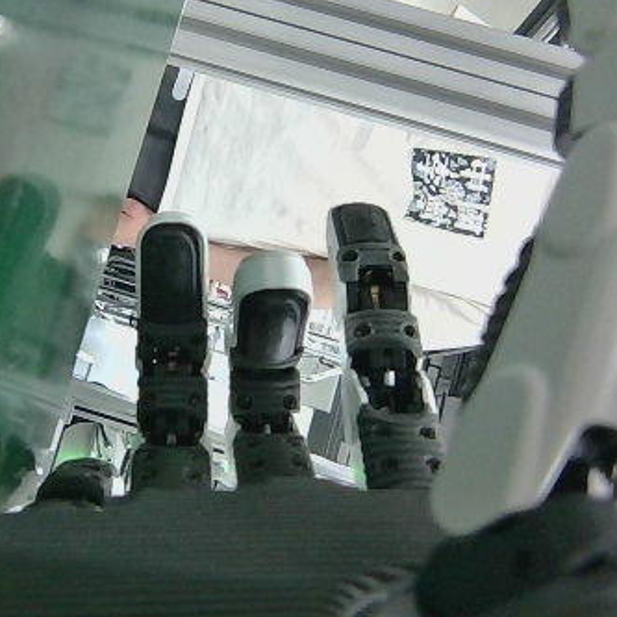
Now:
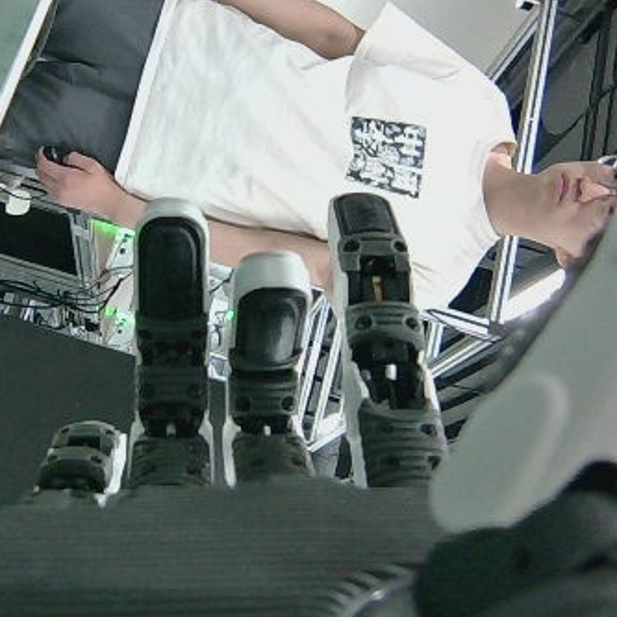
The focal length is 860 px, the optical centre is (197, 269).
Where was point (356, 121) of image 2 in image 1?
[418, 153]
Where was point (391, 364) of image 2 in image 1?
moved
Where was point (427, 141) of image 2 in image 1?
[496, 174]
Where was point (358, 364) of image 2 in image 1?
moved
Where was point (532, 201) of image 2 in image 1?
hidden
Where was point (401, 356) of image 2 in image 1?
moved
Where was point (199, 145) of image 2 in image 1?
[245, 186]
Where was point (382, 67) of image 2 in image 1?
hidden
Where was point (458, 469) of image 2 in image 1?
on the gripper
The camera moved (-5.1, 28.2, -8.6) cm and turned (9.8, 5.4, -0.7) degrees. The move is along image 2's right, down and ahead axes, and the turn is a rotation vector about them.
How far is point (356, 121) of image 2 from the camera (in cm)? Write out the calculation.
Same point in image 1: (418, 153)
Lens distortion: small
With the camera's turn undone = (418, 153) rotated by (-9.8, -5.4, 0.7) degrees = (332, 304)
Disparity in y = 304 - 121 = 183 px
Pixels from centre = 304 - 269 = 35 px
Depth = (focal length × move down - pixels from centre × move ahead) / disparity = (860 × 28.2 - 35 × (-8.6)) / 183 = (24252 - (-301)) / 183 = 24553 / 183 = 134.2 cm
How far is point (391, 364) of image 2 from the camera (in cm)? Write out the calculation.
Same point in image 1: it moved, so can't triangulate
Estimated depth ≈ 19.2 cm
